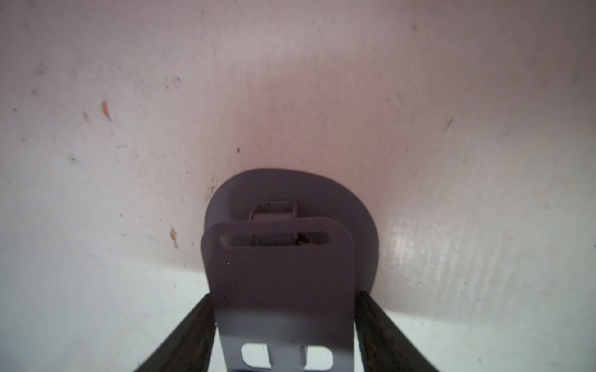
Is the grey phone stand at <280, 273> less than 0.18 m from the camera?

yes

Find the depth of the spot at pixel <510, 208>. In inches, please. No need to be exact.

3 in

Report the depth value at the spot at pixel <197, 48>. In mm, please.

82 mm

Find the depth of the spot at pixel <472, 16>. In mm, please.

65 mm

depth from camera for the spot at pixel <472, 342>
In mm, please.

98 mm

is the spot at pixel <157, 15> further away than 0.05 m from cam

yes

